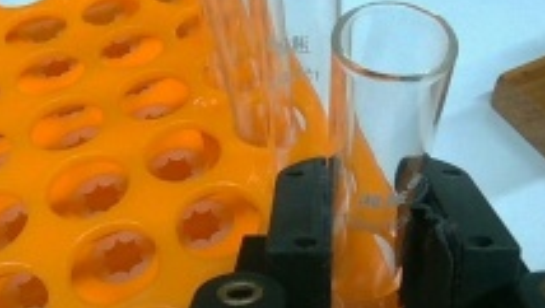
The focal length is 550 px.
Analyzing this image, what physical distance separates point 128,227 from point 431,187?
6.7cm

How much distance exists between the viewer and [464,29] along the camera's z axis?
9.39 inches

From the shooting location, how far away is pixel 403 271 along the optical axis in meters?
0.088

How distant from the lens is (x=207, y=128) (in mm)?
137

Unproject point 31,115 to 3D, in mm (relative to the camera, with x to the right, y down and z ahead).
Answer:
(-61, -9, 145)

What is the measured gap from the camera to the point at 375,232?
7.9 cm

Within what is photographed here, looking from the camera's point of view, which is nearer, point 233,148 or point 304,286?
point 304,286

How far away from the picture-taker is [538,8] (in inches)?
9.70

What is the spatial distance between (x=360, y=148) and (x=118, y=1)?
0.137 metres

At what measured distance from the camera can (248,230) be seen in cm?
12.1

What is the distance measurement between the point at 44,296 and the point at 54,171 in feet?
0.100

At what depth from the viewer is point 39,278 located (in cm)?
11.4

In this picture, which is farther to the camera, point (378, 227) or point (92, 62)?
point (92, 62)

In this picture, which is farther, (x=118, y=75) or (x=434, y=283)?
(x=118, y=75)

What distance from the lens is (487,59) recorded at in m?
0.225

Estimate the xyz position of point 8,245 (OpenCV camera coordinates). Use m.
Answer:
(-0.055, 0.020, 0.119)

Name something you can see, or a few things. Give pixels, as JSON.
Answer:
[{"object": "clear uncapped glass tube", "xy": [388, 98]}]
